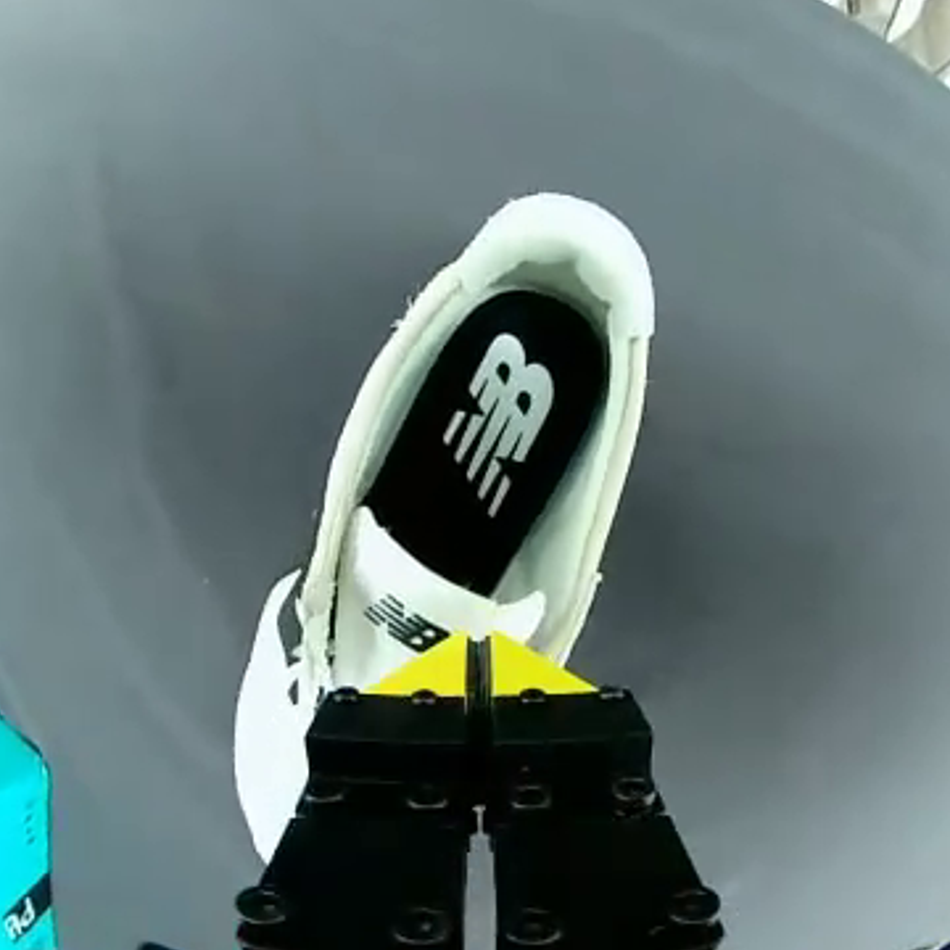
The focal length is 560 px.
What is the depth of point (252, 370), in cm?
23.9
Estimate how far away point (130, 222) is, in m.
0.246
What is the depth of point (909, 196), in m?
0.247
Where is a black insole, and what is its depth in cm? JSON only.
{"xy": [505, 407], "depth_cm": 19.6}
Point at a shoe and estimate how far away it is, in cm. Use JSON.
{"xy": [481, 460], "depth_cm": 19.6}
